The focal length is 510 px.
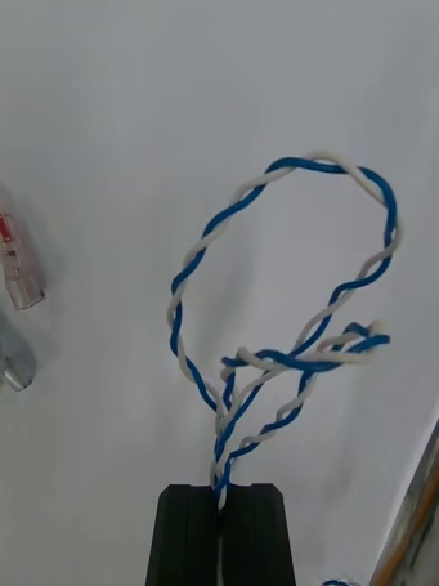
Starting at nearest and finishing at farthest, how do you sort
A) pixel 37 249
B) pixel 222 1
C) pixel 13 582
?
1. pixel 222 1
2. pixel 37 249
3. pixel 13 582

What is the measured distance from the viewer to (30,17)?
10.1 cm

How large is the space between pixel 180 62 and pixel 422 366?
0.10 metres

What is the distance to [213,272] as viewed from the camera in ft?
0.41

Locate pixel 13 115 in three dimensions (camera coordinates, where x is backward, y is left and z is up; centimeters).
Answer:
(-10.9, 4.5, 3.9)

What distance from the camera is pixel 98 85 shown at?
0.11 m

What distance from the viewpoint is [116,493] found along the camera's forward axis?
15.1 centimetres

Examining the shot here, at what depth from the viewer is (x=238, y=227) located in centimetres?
11.9

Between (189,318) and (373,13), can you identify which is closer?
(373,13)

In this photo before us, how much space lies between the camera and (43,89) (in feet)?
0.35

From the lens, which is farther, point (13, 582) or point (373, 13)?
point (13, 582)

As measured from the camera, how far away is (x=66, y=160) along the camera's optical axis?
0.370ft

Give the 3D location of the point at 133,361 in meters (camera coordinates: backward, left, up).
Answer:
(-0.133, 0.022, -0.017)

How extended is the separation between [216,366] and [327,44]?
3.21 inches

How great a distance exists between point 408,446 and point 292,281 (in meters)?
0.06

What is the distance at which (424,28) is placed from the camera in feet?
0.34

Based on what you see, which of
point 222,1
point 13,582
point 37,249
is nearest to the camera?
point 222,1

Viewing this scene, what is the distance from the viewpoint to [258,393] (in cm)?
13.8

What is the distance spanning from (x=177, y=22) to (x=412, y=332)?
0.306ft

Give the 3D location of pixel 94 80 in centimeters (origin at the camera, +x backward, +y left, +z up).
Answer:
(-10.6, 2.7, 4.6)

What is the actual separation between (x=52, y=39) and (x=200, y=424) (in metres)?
0.10

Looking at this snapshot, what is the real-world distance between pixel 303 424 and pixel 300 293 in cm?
3.9
